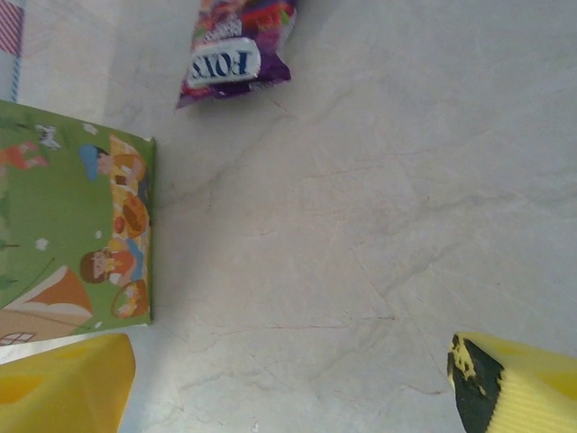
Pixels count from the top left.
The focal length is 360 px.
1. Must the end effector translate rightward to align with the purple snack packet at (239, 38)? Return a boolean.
false
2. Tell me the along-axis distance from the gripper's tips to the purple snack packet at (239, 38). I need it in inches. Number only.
10.2
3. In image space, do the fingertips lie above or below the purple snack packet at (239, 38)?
below
